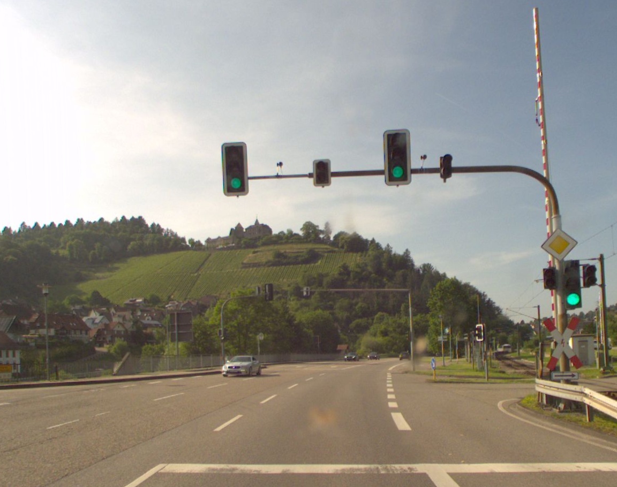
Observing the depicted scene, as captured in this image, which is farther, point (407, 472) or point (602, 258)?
point (602, 258)

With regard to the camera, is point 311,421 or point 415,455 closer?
point 415,455

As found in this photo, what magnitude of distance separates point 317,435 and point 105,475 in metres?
4.19

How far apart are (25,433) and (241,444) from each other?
4404 mm

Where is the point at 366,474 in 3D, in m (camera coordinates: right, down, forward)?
(0.71, 2.81, 6.03)

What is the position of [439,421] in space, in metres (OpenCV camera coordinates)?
(2.89, 3.87, 10.92)

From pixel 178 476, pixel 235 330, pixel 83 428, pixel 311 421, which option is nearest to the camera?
pixel 178 476

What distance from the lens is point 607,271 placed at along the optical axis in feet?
107

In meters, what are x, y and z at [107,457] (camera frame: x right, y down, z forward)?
(-2.96, 3.07, 7.19)

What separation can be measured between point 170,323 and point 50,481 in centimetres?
3653

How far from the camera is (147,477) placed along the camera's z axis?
5.88 metres

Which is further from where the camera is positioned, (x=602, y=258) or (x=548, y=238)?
(x=602, y=258)

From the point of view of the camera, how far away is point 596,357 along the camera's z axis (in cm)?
4069

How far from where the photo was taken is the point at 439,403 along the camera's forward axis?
1513cm

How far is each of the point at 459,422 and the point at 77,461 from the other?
7.68 m

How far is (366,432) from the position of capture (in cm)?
948

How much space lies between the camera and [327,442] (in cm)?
825

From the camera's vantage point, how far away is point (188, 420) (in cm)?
1121

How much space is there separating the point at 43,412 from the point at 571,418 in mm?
12471

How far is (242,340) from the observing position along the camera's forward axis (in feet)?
233

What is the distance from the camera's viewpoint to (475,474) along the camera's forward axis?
5.95m

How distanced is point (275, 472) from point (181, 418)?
5914 mm

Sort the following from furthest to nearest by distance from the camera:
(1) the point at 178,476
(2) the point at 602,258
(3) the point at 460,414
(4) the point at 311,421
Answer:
(2) the point at 602,258 → (3) the point at 460,414 → (4) the point at 311,421 → (1) the point at 178,476
